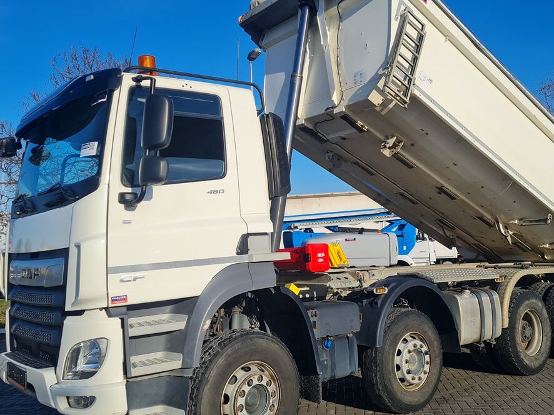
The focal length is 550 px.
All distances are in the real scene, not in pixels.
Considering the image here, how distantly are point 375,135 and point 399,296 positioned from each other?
72.0 inches

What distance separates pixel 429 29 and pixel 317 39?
1226 millimetres

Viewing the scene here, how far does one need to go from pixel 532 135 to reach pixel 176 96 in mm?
4789

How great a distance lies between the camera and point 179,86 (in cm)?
442

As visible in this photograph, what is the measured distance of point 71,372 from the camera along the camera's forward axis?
3827 mm

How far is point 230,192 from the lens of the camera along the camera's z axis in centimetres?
448

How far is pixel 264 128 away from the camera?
4.88 meters

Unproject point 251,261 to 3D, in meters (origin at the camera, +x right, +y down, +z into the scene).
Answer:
(-0.21, 0.44, 4.49)

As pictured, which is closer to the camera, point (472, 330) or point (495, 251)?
point (472, 330)

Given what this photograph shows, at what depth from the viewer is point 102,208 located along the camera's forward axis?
386 cm

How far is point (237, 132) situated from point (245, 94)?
41 cm

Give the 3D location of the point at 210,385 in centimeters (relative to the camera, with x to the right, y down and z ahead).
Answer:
(-48, 129, 403)

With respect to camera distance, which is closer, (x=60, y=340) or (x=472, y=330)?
(x=60, y=340)

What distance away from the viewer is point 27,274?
14.4 ft

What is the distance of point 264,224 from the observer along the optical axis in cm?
463

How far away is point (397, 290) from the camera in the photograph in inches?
219

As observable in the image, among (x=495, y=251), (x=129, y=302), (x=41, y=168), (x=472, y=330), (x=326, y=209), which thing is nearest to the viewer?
(x=129, y=302)

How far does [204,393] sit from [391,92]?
3333mm

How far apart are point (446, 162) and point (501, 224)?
1694 millimetres

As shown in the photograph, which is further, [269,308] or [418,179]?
[418,179]

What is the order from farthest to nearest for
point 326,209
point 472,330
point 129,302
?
1. point 326,209
2. point 472,330
3. point 129,302

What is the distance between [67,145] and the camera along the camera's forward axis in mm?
4411

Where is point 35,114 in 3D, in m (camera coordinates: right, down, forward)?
(-2.08, -0.81, 4.77)
